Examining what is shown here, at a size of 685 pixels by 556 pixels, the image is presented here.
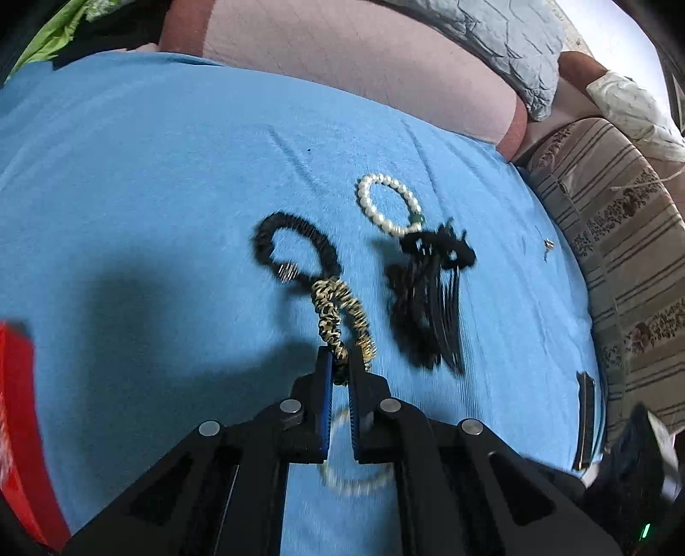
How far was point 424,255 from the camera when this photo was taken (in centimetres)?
17.4

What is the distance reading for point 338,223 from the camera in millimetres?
195

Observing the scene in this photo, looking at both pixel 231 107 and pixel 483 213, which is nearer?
pixel 231 107

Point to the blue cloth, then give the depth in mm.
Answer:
[150, 192], 141 mm

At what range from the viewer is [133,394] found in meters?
0.095

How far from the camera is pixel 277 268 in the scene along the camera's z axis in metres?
0.157

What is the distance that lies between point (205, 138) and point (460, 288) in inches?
10.37

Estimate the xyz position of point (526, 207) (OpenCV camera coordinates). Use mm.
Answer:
(360, -151, 400)

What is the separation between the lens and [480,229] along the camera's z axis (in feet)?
0.923

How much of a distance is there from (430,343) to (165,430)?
6.41 inches

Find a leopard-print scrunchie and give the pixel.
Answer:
[334, 312]

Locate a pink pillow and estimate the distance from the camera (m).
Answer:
(364, 64), 0.314 m

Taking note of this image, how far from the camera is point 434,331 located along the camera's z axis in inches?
6.14

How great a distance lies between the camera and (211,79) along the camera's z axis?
0.735 ft

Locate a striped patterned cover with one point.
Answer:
[620,256]

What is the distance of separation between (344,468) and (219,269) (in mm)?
136

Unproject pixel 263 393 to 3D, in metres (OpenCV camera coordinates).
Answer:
(-0.040, 0.057, 0.125)

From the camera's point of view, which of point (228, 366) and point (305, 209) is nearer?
point (228, 366)

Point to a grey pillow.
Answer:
(513, 38)

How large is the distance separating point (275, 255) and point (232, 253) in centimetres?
2.8

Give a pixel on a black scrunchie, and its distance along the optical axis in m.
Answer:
(296, 250), 0.170 m

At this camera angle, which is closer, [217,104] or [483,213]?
[217,104]

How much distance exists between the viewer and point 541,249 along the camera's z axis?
35.5 centimetres
